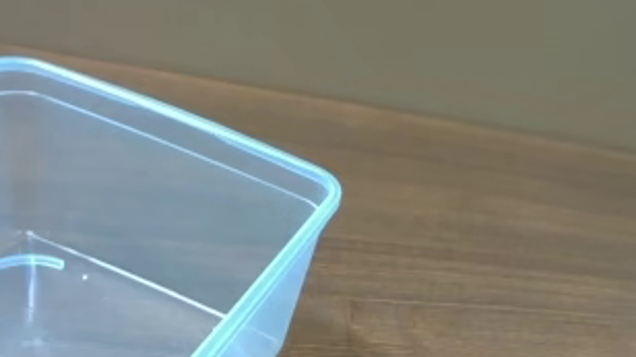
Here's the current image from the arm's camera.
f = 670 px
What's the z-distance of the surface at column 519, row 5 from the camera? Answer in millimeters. 594 millimeters
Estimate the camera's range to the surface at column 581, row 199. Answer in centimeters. 54.9 centimeters
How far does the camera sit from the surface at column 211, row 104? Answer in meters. 0.570 meters
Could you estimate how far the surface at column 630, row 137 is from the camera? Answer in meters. 0.669 meters
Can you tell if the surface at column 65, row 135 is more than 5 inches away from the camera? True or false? True
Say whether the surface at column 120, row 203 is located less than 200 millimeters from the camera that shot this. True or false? False
